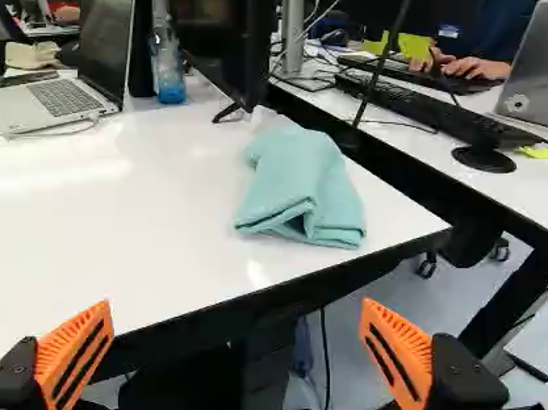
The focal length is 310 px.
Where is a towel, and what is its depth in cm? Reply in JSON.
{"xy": [297, 188], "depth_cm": 35.3}
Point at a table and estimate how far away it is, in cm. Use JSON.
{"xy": [113, 227], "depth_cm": 37.2}
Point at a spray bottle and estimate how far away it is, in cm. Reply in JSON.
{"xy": [166, 57], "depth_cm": 66.8}
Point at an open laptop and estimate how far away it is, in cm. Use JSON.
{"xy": [62, 96], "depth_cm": 71.5}
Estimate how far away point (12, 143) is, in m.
0.547
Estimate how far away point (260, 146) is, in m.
0.482
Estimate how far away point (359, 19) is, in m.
0.704
